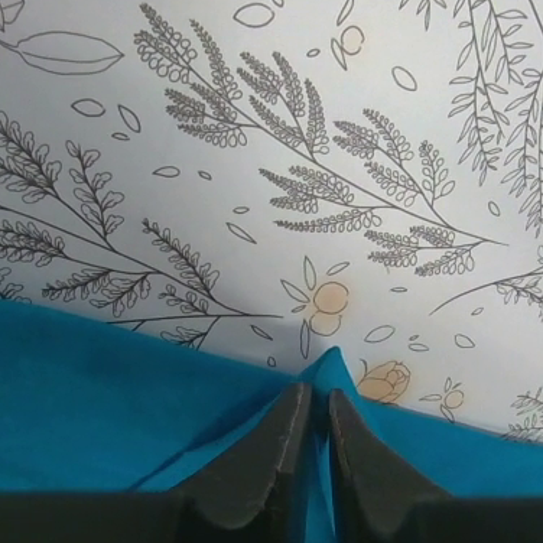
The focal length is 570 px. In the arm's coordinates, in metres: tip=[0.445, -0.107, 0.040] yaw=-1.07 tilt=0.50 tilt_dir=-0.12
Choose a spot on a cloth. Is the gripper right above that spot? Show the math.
Cloth: pixel (3, 396)
Going straight down, the gripper lands at: (291, 354)
Offset right in the picture ≈ -0.077 m
Offset up in the picture ≈ 0.002 m
Picture right, in the arm's axes = (cos(yaw), sin(yaw)) = (cos(-1.07), sin(-1.07)) = (0.480, -0.877)
Picture up, in the arm's axes = (-sin(yaw), cos(yaw)) = (0.877, 0.480)
Move = offset right × picture right + offset up × picture up = -0.077 × (0.480, -0.877) + 0.002 × (0.877, 0.480) = (-0.035, 0.068) m
Goal = tip + move = (0.445, -0.107) + (-0.035, 0.068) = (0.410, -0.039) m
Distance to move = √((-0.035)² + 0.068²) = 0.076 m
Lined up (within 0.02 m)? 0.076 ≥ 0.02, so no
